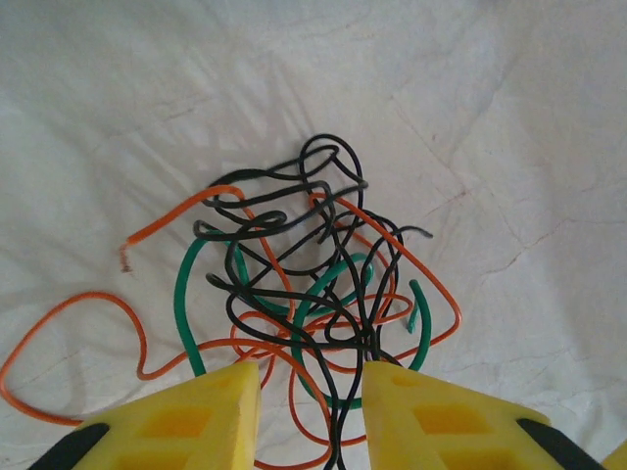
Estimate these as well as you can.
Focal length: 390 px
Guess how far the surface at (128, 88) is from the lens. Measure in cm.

~11 centimetres.

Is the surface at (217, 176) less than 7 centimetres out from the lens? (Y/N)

N.

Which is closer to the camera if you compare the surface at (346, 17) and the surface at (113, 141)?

The surface at (113, 141).

